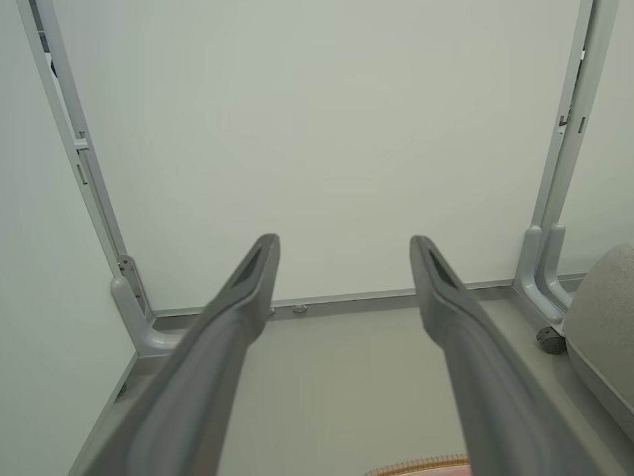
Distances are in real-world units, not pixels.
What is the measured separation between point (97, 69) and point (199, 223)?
317 mm

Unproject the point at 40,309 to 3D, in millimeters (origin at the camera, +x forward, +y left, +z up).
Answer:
(438, 366, -95)

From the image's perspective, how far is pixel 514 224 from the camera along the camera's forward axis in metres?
0.740

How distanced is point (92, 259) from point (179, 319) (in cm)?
30.6

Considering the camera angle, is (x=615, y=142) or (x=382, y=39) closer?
(x=382, y=39)

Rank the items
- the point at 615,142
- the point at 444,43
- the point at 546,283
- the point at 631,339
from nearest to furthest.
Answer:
the point at 631,339, the point at 444,43, the point at 615,142, the point at 546,283

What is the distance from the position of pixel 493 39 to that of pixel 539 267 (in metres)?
0.545

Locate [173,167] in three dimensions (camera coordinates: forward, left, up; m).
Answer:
(0.628, 0.272, 0.134)

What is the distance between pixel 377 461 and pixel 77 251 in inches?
22.91

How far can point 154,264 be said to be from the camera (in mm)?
720

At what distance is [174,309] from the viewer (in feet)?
2.564

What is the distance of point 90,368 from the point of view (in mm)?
530

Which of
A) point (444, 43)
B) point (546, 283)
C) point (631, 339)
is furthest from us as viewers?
point (546, 283)

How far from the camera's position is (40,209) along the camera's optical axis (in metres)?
0.443

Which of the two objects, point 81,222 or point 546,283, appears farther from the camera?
point 546,283

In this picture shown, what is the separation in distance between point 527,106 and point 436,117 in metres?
0.194

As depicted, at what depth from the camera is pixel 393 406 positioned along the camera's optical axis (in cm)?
60.9

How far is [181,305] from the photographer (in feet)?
2.551

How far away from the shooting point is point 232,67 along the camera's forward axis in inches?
21.90

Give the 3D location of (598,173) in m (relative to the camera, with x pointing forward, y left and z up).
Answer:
(0.690, -0.647, 0.148)

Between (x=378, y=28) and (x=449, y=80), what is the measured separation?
165 mm

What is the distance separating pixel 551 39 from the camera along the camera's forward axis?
0.563m

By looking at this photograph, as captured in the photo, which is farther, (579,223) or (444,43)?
(579,223)
